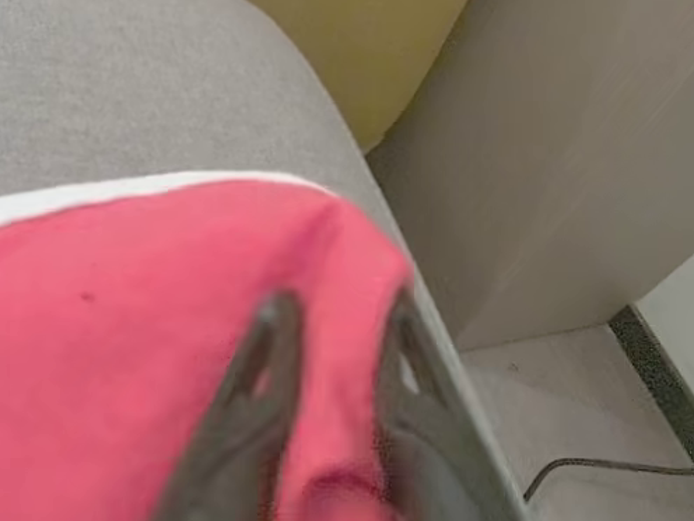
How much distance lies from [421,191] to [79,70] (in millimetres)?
429

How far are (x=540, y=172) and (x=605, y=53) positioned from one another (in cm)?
10.1

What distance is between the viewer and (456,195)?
0.62 m

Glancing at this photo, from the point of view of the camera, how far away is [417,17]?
55.1cm

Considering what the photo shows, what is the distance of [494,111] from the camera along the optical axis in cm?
57.1

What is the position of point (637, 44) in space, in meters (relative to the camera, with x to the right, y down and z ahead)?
(0.189, -0.141, 0.453)

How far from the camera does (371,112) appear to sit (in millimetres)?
621

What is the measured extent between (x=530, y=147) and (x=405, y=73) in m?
0.13

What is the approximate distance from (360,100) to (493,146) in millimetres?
121

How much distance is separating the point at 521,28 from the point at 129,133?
0.38 metres

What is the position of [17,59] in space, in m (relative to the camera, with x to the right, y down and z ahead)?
(-0.132, -0.081, 0.271)

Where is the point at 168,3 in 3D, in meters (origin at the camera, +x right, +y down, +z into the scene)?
(-0.088, -0.127, 0.336)

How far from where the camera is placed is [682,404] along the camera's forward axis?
29.98 inches

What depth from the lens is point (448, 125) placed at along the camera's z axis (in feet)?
2.04

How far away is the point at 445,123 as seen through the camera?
2.056 feet

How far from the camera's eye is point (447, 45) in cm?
61.2

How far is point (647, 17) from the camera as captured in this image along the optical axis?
446mm
